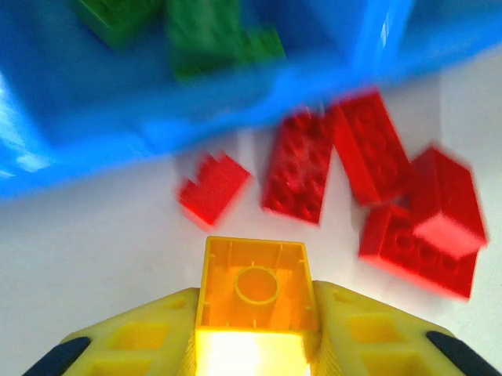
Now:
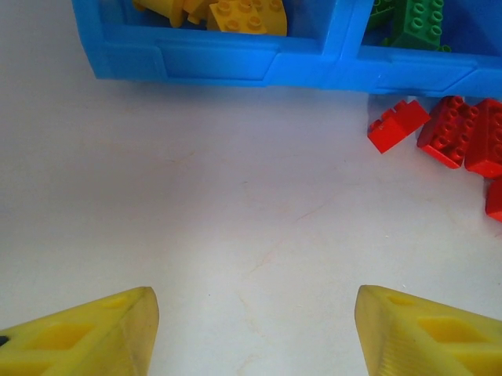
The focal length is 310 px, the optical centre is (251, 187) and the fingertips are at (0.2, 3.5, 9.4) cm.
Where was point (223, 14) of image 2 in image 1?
out of view
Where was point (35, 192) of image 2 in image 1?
out of view
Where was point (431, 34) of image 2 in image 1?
[221, 27]
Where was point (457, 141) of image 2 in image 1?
[308, 184]
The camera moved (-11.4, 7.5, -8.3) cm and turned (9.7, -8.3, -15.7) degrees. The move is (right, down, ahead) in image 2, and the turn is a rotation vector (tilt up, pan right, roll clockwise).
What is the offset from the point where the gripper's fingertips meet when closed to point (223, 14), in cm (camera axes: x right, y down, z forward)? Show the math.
In image 1: out of view, so can't triangulate
Depth by eye ≈ 20.7 cm
Right of the camera ≈ -1.9 cm
Down from the camera ≈ -11.7 cm
From the fingertips = (right, down, depth) - fingertips = (-1.9, -11.7, 20.7) - (0.2, 3.5, 9.4) = (-2.1, -15.2, 11.3) cm
Between the fingers? no
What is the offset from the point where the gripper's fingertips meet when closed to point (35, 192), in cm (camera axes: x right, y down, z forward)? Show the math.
In image 1: out of view, so can't triangulate
Depth by eye ≈ 18.8 cm
Right of the camera ≈ -13.3 cm
Down from the camera ≈ 0.3 cm
From the fingertips = (right, down, depth) - fingertips = (-13.3, 0.3, 18.8) - (0.2, 3.5, 9.4) = (-13.5, -3.2, 9.4) cm
Between the fingers? no
